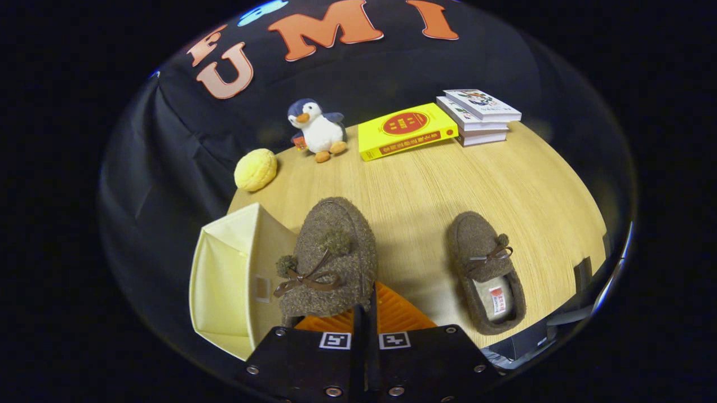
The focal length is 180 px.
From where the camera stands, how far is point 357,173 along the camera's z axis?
46.0 cm

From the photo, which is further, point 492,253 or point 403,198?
point 403,198

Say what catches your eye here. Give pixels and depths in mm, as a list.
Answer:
- yellow round plush (256, 169): 517 mm
- wooden table (427, 190): 368 mm
- pale yellow fabric storage box (221, 281): 260 mm
- brown fuzzy shoe (331, 253): 128 mm
- yellow book (405, 131): 432 mm
- penguin plush (317, 129): 486 mm

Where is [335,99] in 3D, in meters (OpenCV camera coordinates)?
(-0.088, -0.439, 0.592)

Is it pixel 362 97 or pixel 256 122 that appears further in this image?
pixel 256 122

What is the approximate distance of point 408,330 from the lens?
7.0 centimetres

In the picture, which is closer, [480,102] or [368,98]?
[480,102]

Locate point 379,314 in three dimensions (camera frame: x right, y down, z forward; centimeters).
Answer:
(1.1, 7.4, 8.7)

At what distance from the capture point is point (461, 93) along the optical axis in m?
0.440

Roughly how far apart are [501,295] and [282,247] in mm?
320

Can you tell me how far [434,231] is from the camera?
309 millimetres

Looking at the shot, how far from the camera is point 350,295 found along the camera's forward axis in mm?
103

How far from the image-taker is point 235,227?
0.881ft

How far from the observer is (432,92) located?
1.736 feet

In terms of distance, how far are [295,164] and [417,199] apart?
42.0cm

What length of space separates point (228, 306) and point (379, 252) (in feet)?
1.127

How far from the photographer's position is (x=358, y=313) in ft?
0.293

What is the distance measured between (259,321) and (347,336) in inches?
6.17
